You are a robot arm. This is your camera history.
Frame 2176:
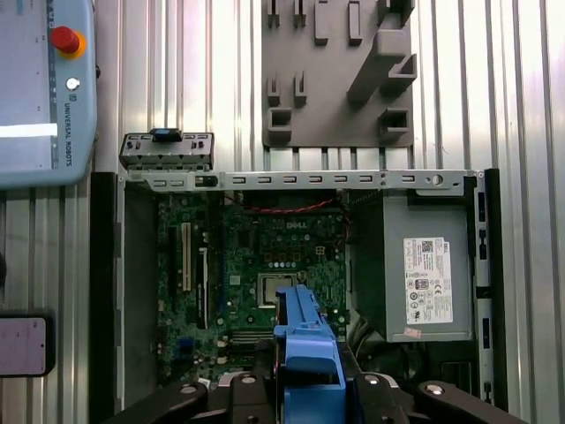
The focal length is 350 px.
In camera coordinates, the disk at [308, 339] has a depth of 13 centimeters.
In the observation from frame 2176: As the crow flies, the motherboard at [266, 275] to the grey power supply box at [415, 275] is 19 centimeters.
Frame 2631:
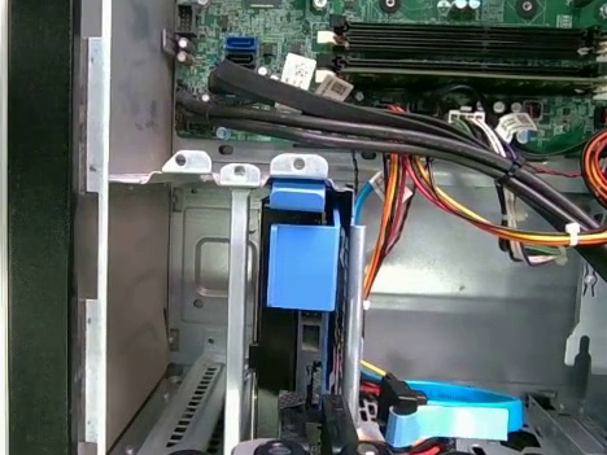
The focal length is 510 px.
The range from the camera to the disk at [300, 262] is 16 centimeters.
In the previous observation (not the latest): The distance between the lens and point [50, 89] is 44 centimeters.
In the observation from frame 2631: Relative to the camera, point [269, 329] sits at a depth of 16 centimeters.
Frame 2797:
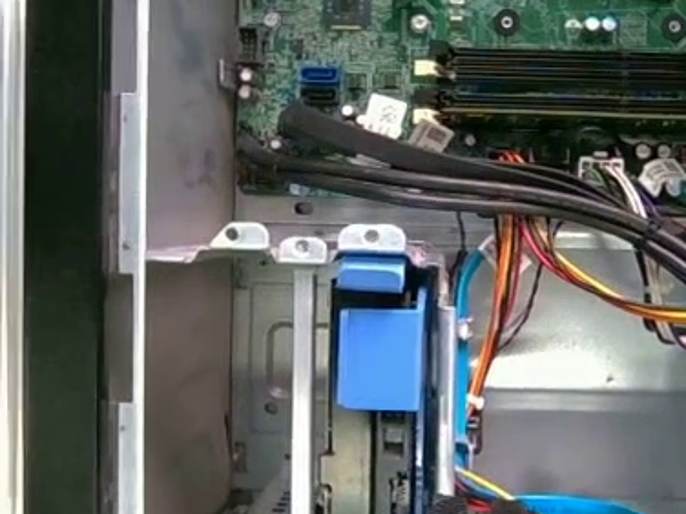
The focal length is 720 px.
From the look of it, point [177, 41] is 27 centimeters from the camera.
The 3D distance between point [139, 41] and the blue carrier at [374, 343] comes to 9 centimeters.
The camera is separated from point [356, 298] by 19 centimeters.
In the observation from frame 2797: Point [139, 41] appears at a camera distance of 18 centimeters.
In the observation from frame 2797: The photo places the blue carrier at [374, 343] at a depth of 19 centimeters.
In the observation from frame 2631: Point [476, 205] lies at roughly 31 centimeters from the camera.
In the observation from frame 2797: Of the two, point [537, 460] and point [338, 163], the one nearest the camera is point [338, 163].
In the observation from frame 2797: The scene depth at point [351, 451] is 19 centimeters.
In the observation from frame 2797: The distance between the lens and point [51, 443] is 18 centimeters.
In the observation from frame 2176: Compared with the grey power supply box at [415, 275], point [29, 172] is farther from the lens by 12 centimeters.
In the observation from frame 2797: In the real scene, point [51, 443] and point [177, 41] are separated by 15 centimeters, point to point.
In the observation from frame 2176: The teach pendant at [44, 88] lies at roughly 44 centimeters from the camera.
